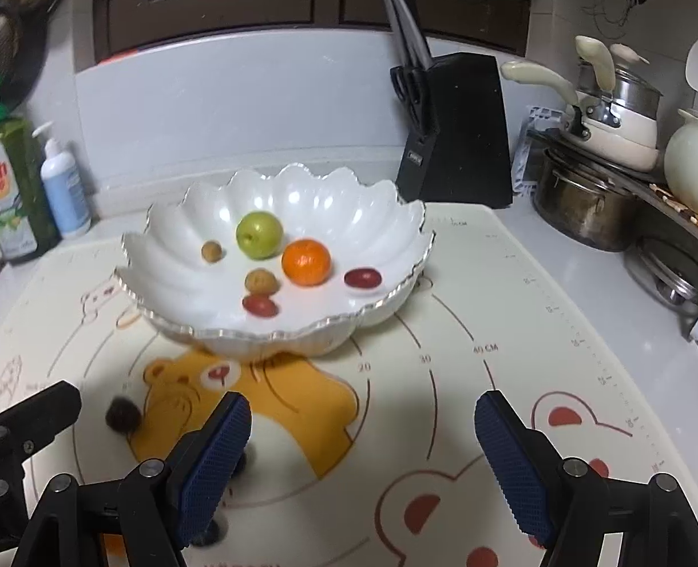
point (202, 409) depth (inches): 8.9
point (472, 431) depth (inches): 8.6
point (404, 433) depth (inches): 8.6
